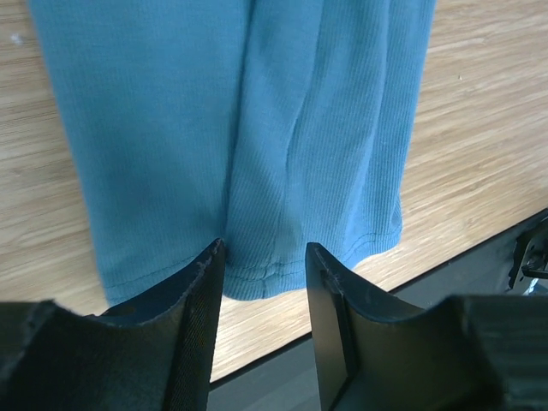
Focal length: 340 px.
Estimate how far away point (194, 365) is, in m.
0.082
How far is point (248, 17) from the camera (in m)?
0.129
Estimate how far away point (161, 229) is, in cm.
14.6
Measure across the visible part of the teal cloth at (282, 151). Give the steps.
Physical size ≈ 15.8 cm
Endpoints: (72, 151), (407, 151)
Size in pixels = 407 − 72 = 335 px
